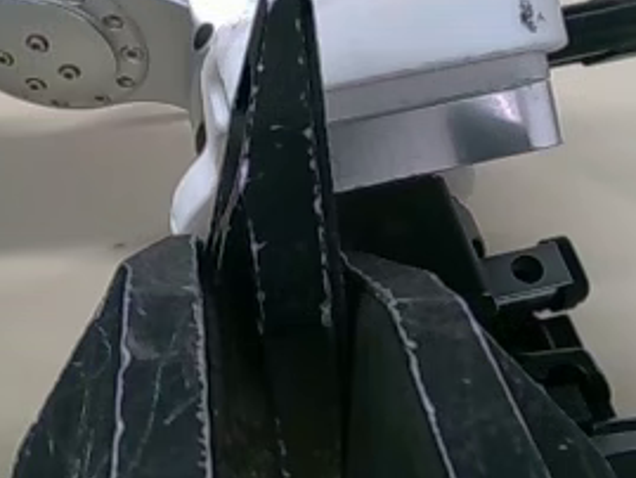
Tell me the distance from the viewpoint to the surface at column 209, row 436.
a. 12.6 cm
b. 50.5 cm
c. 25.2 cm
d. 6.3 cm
d
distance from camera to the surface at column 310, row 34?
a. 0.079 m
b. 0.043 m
a
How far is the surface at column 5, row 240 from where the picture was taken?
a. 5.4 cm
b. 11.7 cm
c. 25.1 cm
c
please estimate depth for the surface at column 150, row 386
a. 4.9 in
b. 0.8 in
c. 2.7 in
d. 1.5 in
c
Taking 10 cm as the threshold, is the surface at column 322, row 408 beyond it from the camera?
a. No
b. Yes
a
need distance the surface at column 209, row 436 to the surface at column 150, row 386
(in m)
0.007 m
